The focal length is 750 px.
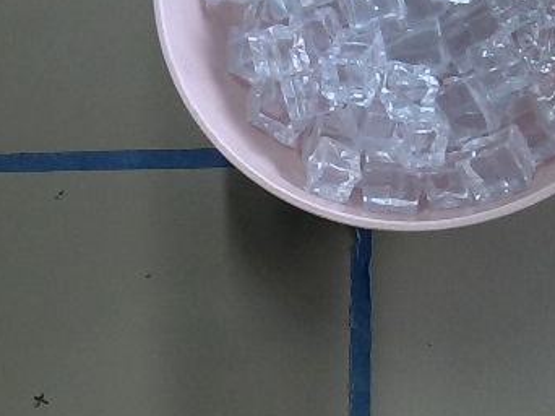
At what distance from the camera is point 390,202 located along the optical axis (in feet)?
1.04

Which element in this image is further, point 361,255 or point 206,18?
point 361,255

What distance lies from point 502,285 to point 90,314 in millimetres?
211

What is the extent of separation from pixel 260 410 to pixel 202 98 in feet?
0.52

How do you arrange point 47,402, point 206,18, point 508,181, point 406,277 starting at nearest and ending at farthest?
point 508,181
point 206,18
point 406,277
point 47,402

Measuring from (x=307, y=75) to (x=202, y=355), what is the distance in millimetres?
151

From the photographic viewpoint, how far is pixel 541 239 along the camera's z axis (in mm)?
355

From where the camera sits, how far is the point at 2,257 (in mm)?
411

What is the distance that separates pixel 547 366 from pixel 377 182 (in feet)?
0.41

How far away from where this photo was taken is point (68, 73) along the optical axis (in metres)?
0.42

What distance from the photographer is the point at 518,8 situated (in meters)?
0.31

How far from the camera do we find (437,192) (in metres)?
0.32

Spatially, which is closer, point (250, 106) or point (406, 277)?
point (250, 106)

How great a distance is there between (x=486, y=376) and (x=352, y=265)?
0.08 m

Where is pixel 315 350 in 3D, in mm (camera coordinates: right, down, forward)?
(19, 71, 369)

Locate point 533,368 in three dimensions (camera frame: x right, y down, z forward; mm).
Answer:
(122, 76, 347)

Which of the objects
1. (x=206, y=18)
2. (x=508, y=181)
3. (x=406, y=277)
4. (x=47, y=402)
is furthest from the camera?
(x=47, y=402)

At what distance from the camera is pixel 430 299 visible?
0.36 metres

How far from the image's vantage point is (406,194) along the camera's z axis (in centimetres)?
31.8

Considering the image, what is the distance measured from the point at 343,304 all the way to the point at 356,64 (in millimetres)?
120

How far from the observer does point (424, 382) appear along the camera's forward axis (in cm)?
35.6

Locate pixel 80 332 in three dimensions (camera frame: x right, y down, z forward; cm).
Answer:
(-10.2, 6.5, 39.6)

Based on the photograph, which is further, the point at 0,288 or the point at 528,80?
the point at 0,288
